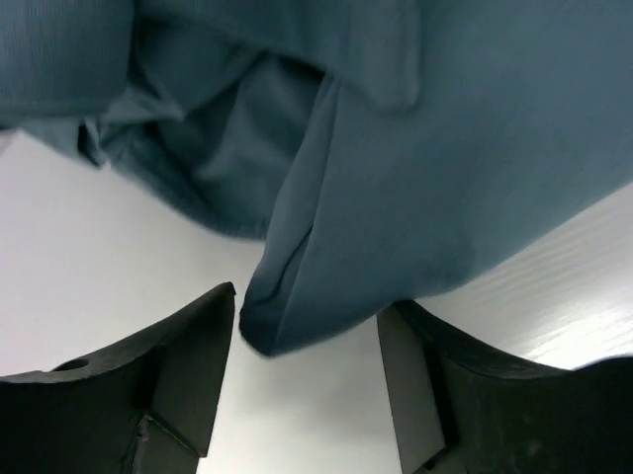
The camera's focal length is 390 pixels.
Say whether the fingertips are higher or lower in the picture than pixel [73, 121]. lower
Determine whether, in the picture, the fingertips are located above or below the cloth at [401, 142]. below
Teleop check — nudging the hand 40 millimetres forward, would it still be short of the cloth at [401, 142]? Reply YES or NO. NO
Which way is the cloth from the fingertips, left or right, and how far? 32 millimetres to the right
